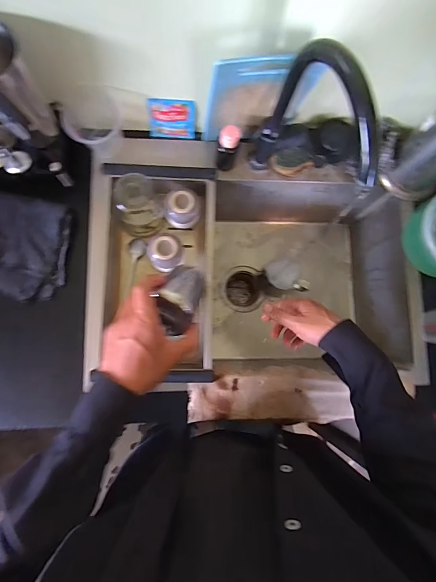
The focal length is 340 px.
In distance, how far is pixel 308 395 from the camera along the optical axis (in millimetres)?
585

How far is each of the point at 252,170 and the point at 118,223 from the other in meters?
0.269

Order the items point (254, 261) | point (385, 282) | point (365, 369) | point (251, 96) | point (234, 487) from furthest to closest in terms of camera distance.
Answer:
point (254, 261) → point (385, 282) → point (251, 96) → point (365, 369) → point (234, 487)

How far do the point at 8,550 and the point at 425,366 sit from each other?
2.098ft

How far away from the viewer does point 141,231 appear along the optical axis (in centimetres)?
62.9

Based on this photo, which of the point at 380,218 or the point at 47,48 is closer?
the point at 47,48

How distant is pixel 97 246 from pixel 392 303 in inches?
22.38

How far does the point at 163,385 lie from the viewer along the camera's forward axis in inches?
22.22

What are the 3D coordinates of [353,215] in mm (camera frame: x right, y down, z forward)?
(315, -174, 786)

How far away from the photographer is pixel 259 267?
0.836 m

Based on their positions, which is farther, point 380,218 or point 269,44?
point 380,218

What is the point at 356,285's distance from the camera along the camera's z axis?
0.798 m

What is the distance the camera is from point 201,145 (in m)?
0.624

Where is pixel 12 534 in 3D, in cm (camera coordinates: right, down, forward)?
(-19.2, 22.8, 32.1)

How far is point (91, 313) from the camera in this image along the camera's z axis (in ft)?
1.913

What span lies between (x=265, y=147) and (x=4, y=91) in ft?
1.211

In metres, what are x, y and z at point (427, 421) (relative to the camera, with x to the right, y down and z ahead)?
(0.257, 0.160, 0.415)

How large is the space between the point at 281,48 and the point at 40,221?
453 mm

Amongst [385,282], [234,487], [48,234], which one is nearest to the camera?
[234,487]

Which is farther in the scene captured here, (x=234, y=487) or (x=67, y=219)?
(x=67, y=219)

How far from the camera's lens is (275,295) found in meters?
0.815

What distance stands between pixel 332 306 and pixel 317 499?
54.5 centimetres

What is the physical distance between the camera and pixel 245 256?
2.757ft
